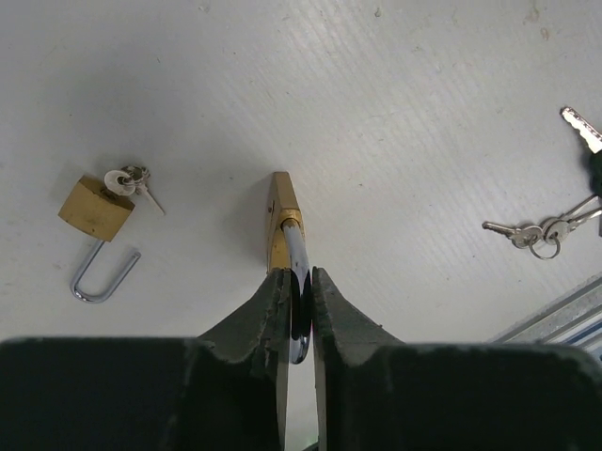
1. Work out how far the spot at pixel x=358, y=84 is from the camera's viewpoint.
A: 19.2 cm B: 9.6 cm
A: 19.2 cm
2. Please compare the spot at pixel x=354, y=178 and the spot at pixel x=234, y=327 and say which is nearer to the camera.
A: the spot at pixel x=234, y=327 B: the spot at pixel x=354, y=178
A: the spot at pixel x=234, y=327
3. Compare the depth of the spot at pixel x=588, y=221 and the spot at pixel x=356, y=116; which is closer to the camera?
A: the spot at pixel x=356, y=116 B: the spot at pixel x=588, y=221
A: the spot at pixel x=356, y=116
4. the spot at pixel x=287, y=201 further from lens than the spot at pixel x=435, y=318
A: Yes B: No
B: No
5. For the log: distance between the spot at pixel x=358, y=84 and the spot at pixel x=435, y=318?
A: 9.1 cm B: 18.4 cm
B: 18.4 cm
